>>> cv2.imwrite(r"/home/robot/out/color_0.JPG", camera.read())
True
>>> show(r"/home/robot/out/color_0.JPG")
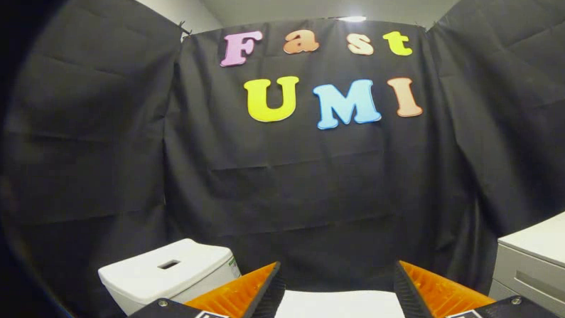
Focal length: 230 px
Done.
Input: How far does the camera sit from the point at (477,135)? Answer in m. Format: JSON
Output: {"answer_m": 0.851}
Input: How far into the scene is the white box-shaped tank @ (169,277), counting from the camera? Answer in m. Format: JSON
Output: {"answer_m": 0.312}
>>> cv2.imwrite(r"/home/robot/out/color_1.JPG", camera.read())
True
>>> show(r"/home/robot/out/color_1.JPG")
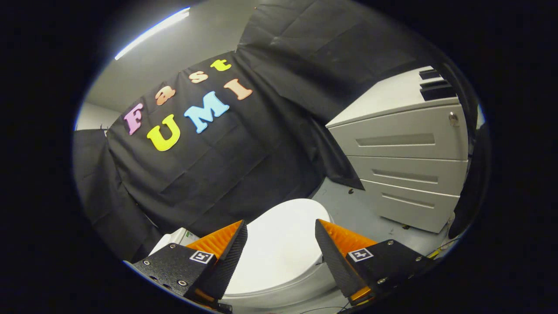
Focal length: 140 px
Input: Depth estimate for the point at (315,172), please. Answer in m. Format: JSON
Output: {"answer_m": 1.216}
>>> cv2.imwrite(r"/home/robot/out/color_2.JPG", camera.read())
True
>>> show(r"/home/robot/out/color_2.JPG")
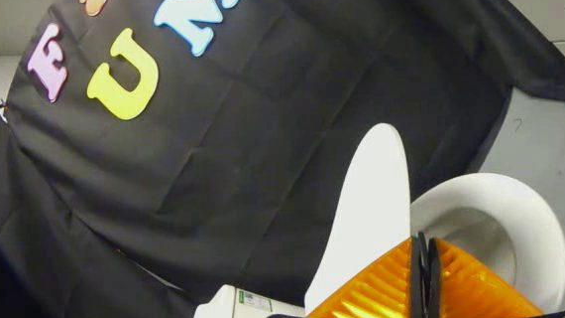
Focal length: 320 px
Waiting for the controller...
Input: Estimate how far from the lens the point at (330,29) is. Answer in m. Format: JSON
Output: {"answer_m": 1.005}
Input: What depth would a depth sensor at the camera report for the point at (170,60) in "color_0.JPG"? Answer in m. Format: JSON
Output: {"answer_m": 1.332}
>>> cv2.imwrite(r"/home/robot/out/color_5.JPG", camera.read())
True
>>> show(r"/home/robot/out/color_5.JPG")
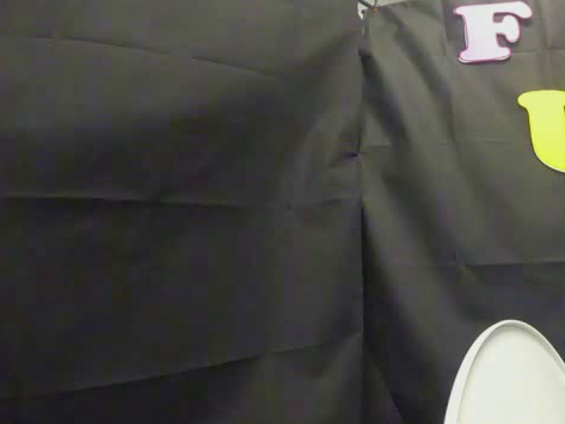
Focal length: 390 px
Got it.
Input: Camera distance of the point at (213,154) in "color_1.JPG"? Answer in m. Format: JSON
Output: {"answer_m": 1.000}
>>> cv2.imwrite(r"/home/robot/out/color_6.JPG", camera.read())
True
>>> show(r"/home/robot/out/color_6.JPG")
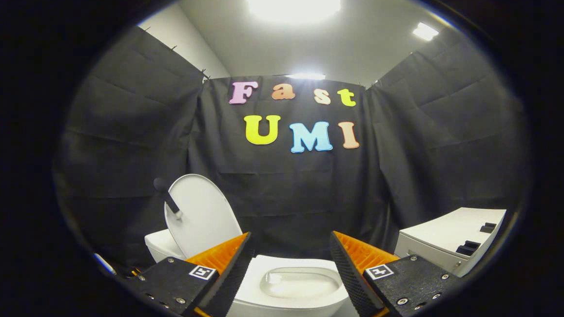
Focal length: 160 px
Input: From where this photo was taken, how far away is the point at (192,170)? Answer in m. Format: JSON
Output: {"answer_m": 1.098}
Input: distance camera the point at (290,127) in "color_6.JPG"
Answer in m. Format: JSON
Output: {"answer_m": 1.389}
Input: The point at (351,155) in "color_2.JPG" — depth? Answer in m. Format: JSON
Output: {"answer_m": 1.030}
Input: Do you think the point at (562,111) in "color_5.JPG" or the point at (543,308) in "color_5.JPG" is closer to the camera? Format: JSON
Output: {"answer": "point at (543,308) in \"color_5.JPG\""}
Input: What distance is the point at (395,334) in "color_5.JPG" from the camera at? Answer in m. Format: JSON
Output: {"answer_m": 0.909}
